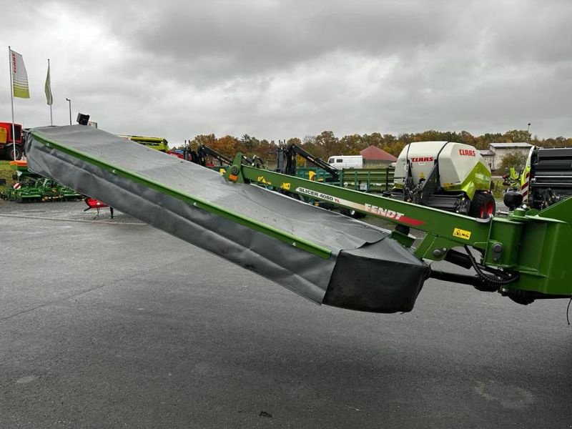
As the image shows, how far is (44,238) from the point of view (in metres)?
9.12

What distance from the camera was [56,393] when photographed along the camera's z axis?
9.34 feet

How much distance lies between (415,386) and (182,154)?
15540mm

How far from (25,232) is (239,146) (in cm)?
5352

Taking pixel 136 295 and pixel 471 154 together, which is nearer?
pixel 136 295

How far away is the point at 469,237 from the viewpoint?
9.05ft

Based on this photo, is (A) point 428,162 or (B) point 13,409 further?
(A) point 428,162

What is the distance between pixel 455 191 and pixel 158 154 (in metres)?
8.74

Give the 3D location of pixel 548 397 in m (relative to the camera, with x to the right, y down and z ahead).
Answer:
(1.82, 1.27, 2.87)

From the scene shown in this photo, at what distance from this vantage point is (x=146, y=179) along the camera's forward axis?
313cm

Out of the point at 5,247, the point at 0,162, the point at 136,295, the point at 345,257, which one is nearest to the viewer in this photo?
the point at 345,257

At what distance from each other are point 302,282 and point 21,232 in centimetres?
962

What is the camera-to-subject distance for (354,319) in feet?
14.0

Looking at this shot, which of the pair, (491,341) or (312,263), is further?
(491,341)

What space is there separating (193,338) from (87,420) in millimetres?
1295

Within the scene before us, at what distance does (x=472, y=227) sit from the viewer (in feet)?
9.02

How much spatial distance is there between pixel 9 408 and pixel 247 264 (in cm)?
178

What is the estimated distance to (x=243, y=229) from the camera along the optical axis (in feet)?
9.30

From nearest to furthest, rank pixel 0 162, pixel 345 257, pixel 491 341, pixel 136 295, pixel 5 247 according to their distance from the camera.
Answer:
1. pixel 345 257
2. pixel 491 341
3. pixel 136 295
4. pixel 5 247
5. pixel 0 162

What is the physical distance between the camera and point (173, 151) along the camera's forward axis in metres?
21.2

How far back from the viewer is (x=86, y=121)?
4215 millimetres

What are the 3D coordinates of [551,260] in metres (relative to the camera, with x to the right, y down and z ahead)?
(1.64, 0.28, 2.54)

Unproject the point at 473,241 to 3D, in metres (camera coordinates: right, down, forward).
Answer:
(1.25, 0.18, 2.74)
